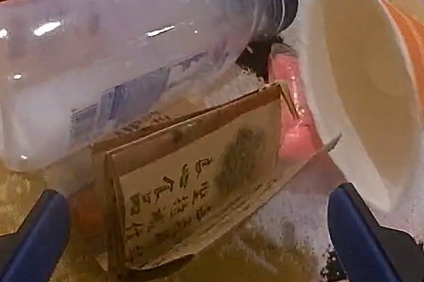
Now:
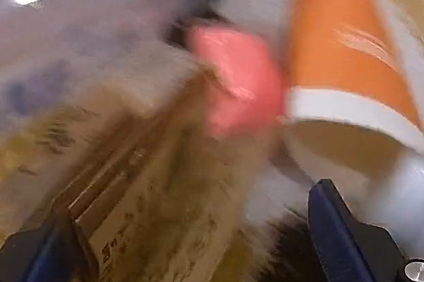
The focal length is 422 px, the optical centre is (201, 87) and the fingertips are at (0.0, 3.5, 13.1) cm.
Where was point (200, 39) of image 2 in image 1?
[274, 63]
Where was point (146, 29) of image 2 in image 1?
[228, 48]
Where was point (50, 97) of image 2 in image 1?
[136, 104]
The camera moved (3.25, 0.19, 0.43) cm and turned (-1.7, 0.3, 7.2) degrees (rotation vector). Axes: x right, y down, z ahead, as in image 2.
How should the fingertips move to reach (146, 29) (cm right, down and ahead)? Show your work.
Same point in image 1: (228, 48)
Lens distortion: small
With the camera's turn undone = (228, 48) rotated by (1.7, -0.3, -7.2) degrees = (220, 32)
Shift in x = 220 - 146 = 74 px
Pixels from centre = 220 - 201 = 19 px
Depth = (focal length · move right - pixels from centre · move ahead) / shift = (422 · 3.25 - 19 · 0.43) / 74 = (1371.5 - 8.17) / 74 = 1363.33 / 74 = 18.4 cm
Right of the camera = (x - centre x) · depth / focal length = (146 - 201) · 18.4 / 422 = -2.4 cm
Down from the camera = (y - centre y) · depth / focal length = (29 - 87) · 18.4 / 422 = -2.5 cm
Offset = (right, down, depth) - fingertips = (-2.4, -2.5, 18.4) - (0.0, 3.5, 13.1) = (-2.4, -6.0, 5.3) cm
Between the fingers? no
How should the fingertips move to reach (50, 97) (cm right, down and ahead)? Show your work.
Same point in image 1: (136, 104)
Lens distortion: too large to triangulate
Estimated depth ≈ 14.2 cm
Right of the camera ≈ -5.3 cm
Down from the camera ≈ 0.4 cm
Offset = (right, down, depth) - fingertips = (-5.3, 0.4, 14.2) - (0.0, 3.5, 13.1) = (-5.3, -3.1, 1.1) cm
Between the fingers? no
